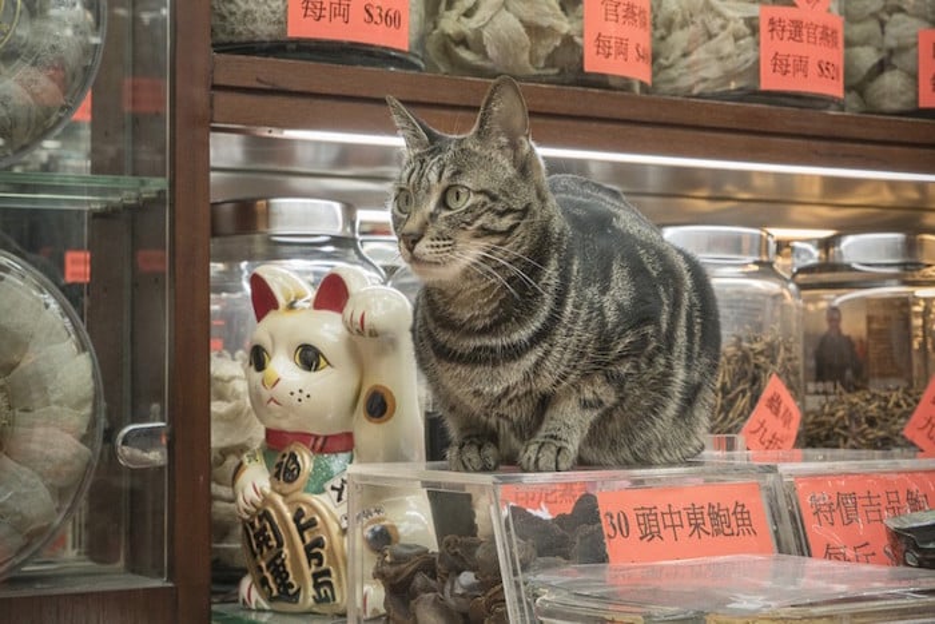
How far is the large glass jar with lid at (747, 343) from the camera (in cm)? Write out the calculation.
Edges: (688, 225), (738, 433)
Physical size ~ 26.2 cm
Size in the image = sqrt((738 - 688)**2 + (433 - 225)**2) = 214 px
Focal length ~ 1310 px
Depth = focal length * physical size / size in the image = 1310 * 26.2 / 214 = 160.4 cm
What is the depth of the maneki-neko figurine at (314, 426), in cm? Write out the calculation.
Edges: (345, 264), (314, 612)
Physical size ~ 32.1 cm
Size in the image = sqrt((345 - 314)**2 + (612 - 264)**2) = 349 px
Depth = focal length * physical size / size in the image = 1310 * 32.1 / 349 = 120.5 cm
